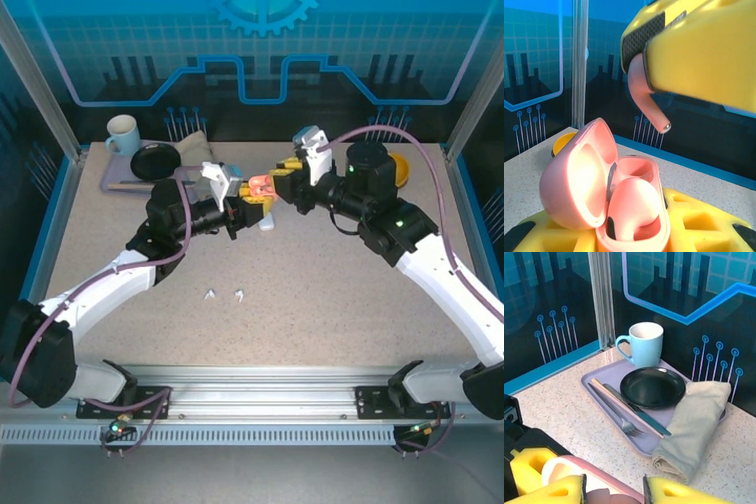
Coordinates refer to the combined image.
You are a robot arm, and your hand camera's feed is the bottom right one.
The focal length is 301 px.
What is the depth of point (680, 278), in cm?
63.6
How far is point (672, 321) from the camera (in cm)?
70.7
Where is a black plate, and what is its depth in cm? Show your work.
Pixel: (653, 387)
Edge pixels: (620, 388), (686, 388)
Span in the image = 686 - 620 = 66 px
Actual span: about 15.0 cm
Depth = focal length * actual span / span in the image = 301 * 15.0 / 66 = 68.4 cm
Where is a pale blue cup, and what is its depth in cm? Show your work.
Pixel: (642, 343)
Edge pixels: (639, 322), (639, 368)
Span in the image = 368 - 322 = 46 px
Actual span: about 11.4 cm
Depth = focal length * actual span / span in the image = 301 * 11.4 / 46 = 74.6 cm
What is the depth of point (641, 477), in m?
0.53
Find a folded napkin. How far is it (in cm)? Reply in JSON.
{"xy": [691, 424], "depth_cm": 59.1}
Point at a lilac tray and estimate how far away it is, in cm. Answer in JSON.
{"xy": [613, 375], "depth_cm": 76.3}
